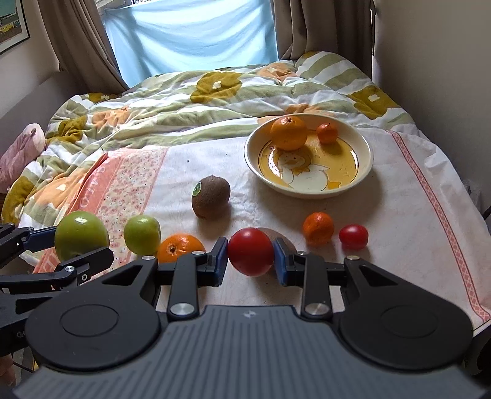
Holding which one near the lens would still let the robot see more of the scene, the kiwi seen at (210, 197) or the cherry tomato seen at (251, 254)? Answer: The cherry tomato.
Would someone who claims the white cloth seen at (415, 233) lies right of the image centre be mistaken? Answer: No.
